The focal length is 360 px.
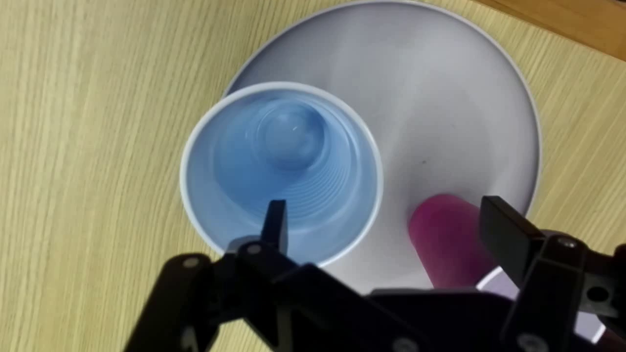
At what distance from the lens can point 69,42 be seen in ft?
0.820

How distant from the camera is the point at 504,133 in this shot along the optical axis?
0.289m

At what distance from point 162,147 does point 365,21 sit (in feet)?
0.586

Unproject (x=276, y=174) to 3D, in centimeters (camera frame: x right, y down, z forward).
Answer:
(-2.9, -0.1, 26.8)

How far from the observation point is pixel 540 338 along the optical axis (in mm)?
72

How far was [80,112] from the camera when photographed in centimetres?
26.4

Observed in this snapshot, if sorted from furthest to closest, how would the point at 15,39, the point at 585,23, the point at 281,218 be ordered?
the point at 585,23 > the point at 15,39 > the point at 281,218

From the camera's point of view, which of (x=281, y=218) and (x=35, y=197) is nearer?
(x=281, y=218)

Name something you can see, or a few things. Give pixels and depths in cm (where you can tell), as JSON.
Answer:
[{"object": "magenta cup", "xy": [445, 239], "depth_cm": 24.2}, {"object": "blue cup", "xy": [313, 190]}, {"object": "round grey plate", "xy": [440, 97], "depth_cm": 27.8}]

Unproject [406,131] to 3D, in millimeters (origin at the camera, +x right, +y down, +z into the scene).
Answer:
(72, -36, 284)

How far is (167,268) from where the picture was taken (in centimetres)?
10.6

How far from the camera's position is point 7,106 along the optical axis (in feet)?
0.851

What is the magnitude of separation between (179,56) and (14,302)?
25.5 centimetres

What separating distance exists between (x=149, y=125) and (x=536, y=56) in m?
0.299

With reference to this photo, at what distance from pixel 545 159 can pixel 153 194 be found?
0.324m

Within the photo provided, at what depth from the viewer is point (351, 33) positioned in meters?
0.260

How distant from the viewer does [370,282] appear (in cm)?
32.3

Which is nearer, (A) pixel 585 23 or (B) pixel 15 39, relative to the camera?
(B) pixel 15 39
